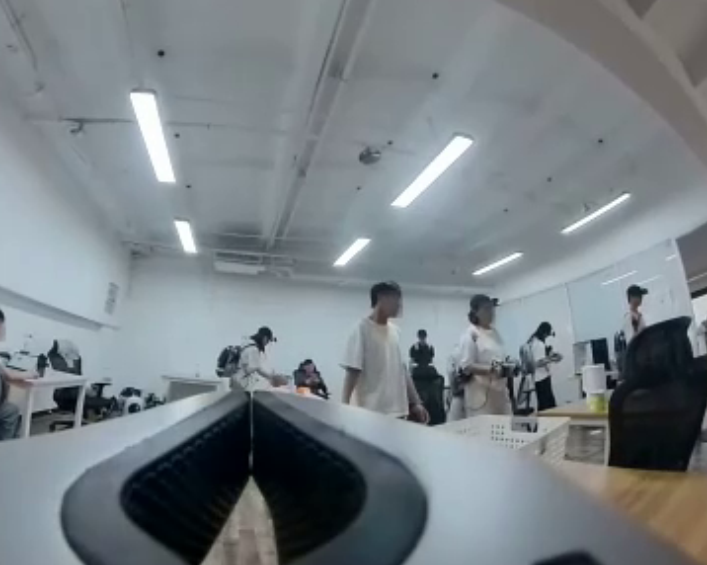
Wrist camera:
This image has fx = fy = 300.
**Question:** Quick check: how far is the basket at pixel (500,431) from the spot at (297,366)? Use centimetres. Return JSON.
**Answer:** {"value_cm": 522}

**Question:** Quick check: how far is the spot at (160,204) from the spot at (160,275)? Use centimetres. Return JSON.
**Answer:** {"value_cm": 184}

**Question:** Quick check: how far is the spot at (12,6) from the spot at (281,220)? Use centimetres. Return JSON.
**Answer:** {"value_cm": 433}

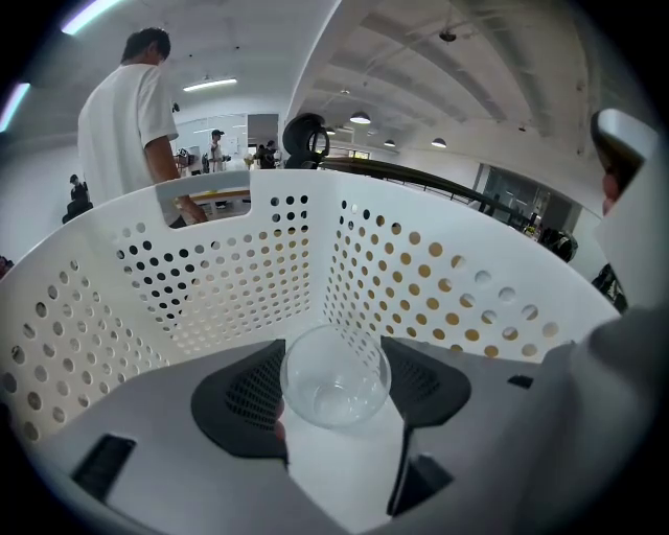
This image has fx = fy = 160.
**Question:** Quick check: how far is the spot at (290,118) from the spot at (348,138)? Use centimetres. Return JSON.
**Answer:** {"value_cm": 309}

**Question:** Quick check: how far is the spot at (358,136) from the spot at (445,133)? Use centimetres. Return JSON.
**Answer:** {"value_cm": 343}

**Question:** Quick check: how far is the spot at (227,150) from the spot at (398,121)? Use centimetres. Return JSON.
**Answer:** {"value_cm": 662}

